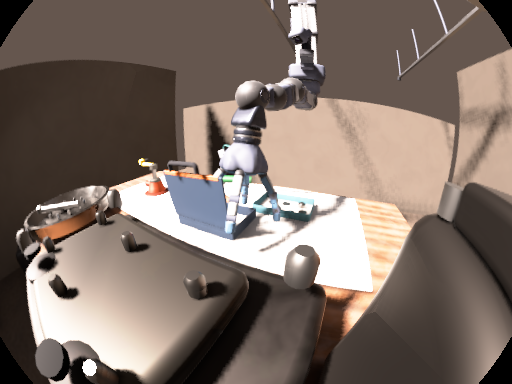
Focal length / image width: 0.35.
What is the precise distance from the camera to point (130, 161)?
2219mm

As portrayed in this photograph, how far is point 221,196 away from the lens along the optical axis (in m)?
0.342

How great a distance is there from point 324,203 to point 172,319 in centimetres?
59.6

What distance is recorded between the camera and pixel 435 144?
1.660 meters

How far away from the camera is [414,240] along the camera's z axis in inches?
2.47

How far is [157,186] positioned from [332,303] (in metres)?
0.731

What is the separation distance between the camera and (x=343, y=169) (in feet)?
8.148

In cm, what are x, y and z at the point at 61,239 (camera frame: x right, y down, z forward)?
(-62.0, 15.1, 30.1)

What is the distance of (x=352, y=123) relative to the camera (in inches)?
86.94

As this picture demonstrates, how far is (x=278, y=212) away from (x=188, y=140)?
3.683m

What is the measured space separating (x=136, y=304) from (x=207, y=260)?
0.252 feet

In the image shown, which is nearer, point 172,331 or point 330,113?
point 172,331

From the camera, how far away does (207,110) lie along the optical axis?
3119 millimetres

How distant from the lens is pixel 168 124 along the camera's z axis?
109.07 inches

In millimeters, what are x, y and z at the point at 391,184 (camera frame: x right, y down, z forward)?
(2116, -117, 2202)

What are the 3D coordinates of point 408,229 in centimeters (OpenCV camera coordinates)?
(48.5, 11.9, 40.7)

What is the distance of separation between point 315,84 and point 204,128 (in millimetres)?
2968

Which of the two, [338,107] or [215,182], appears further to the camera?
[338,107]

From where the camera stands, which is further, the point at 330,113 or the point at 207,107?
the point at 207,107

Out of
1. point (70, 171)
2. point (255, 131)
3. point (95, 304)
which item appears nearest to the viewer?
point (95, 304)

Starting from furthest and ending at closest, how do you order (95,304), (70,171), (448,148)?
(448,148) → (70,171) → (95,304)

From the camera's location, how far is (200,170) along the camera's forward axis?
11.947ft

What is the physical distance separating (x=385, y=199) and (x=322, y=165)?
47.38 inches
